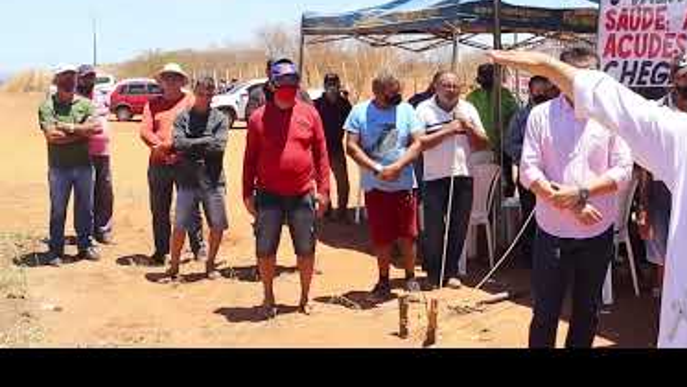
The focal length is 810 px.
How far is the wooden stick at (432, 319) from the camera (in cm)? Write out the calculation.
Edges: (433, 297), (429, 347)
True size ≈ 32.7 cm
Size in pixels = √((433 - 429)² + (347 - 297)²) = 50 px
Distance from the camera = focal length · true size / size in pixels = 810 · 32.7 / 50 = 529.7 cm
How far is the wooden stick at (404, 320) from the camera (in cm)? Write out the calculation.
Edges: (404, 296), (403, 338)
True size ≈ 29.7 cm
Size in pixels = √((404 - 403)² + (338 - 296)²) = 42 px
Distance from the camera = focal length · true size / size in pixels = 810 · 29.7 / 42 = 572.8 cm
